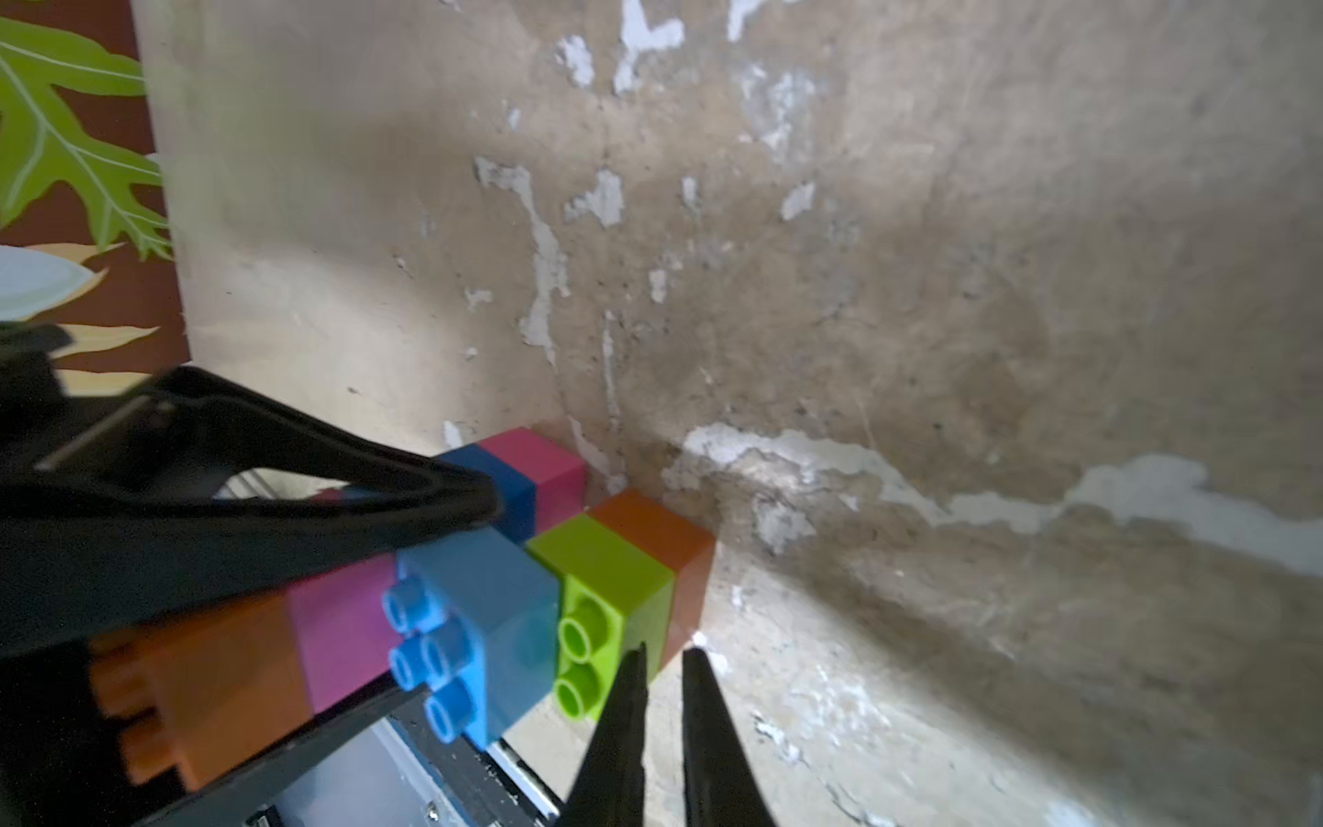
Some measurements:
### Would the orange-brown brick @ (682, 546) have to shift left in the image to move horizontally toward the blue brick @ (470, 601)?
yes

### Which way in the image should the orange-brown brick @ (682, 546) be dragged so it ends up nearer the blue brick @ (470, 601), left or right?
left

